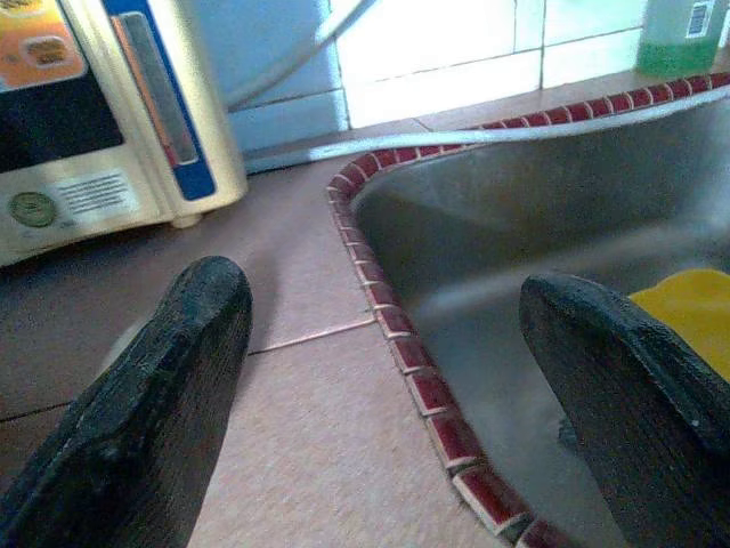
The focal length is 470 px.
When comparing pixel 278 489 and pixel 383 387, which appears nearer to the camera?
pixel 278 489

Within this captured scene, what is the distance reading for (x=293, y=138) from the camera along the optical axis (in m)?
0.408

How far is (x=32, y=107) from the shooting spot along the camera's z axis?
0.681 feet

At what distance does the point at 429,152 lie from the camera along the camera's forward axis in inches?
14.00

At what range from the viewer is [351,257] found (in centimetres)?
23.8

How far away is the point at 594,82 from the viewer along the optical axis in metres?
0.438

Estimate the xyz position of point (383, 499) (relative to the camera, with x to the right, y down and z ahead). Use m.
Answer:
(0.005, 0.062, 0.130)

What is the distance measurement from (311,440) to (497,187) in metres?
0.287

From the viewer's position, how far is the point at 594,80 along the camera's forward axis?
445 mm

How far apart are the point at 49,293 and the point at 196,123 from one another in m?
0.117

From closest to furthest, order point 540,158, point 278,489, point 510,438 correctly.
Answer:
point 278,489 → point 510,438 → point 540,158

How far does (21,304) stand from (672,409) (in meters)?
0.279

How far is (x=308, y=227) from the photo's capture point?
0.269 metres

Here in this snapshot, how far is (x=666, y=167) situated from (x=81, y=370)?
461 millimetres

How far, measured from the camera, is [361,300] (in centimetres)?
20.9

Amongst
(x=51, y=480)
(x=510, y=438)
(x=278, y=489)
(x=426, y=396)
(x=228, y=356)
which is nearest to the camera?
(x=51, y=480)

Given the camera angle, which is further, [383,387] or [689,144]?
[689,144]

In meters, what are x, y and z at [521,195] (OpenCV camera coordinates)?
(0.129, -0.067, 0.386)

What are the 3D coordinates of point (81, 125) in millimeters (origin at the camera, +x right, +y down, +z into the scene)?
(-134, -71, 216)

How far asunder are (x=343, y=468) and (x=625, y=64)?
492 millimetres

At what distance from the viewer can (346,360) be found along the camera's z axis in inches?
7.00

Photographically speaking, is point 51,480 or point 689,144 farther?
point 689,144

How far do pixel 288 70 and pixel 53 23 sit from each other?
20.5cm
